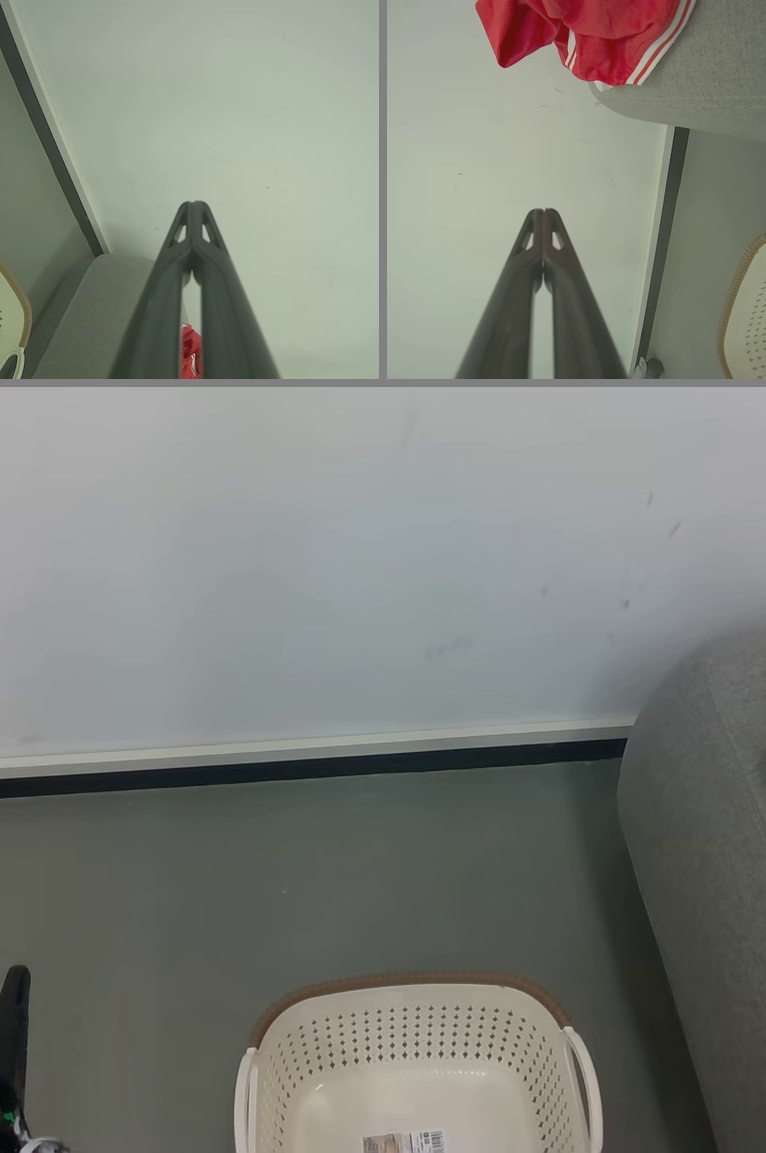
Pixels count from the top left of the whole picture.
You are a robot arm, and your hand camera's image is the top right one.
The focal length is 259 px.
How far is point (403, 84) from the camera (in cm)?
54.0
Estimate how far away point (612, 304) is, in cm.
88.9
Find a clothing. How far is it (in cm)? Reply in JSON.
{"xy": [585, 31], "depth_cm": 20.4}
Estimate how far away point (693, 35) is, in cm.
17.1
